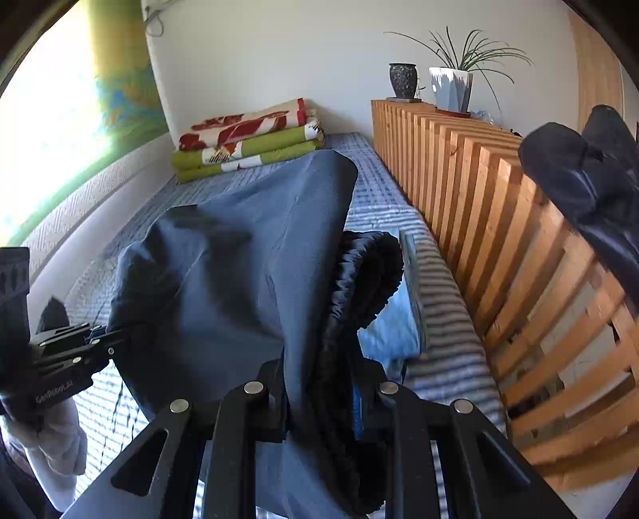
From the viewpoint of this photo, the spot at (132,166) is 40.4in away.
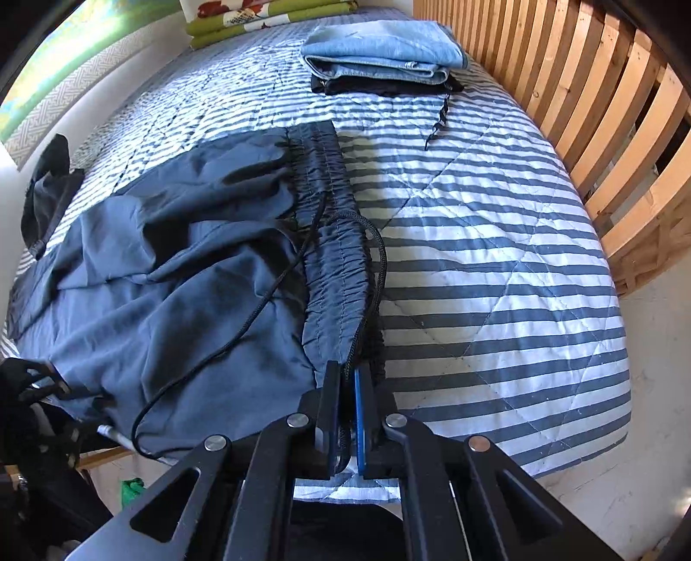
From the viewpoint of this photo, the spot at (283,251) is 7.0in away.
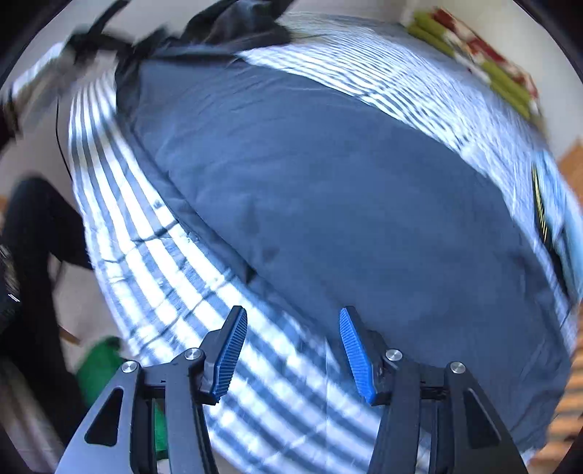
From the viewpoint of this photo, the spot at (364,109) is 9.9in away.
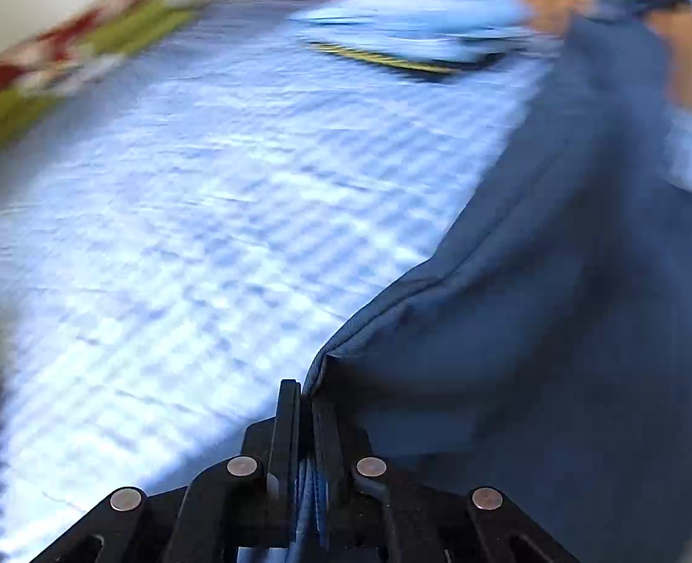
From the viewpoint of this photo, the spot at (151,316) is 11.2in away.
